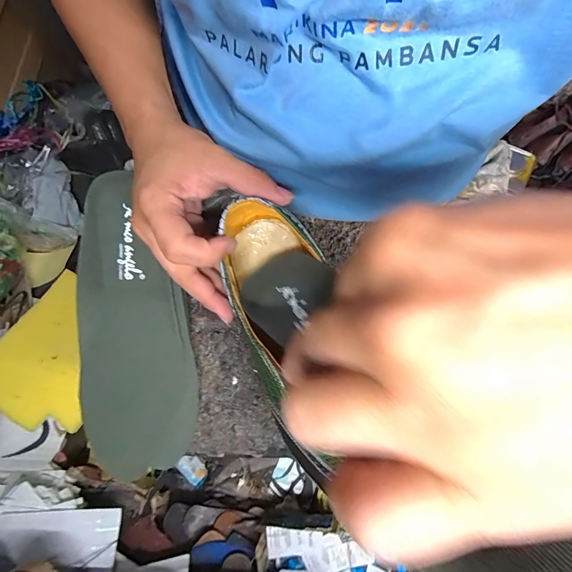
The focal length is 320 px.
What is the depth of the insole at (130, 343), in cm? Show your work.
Edge pixels: (124, 169), (137, 479)
Actual size: about 28.8 cm
Apparent size = sqrt((137 - 124)^2 + (479 - 169)^2) = 310 px
Distance = focal length * actual size / apparent size = 320 * 28.8 / 310 = 29.7 cm
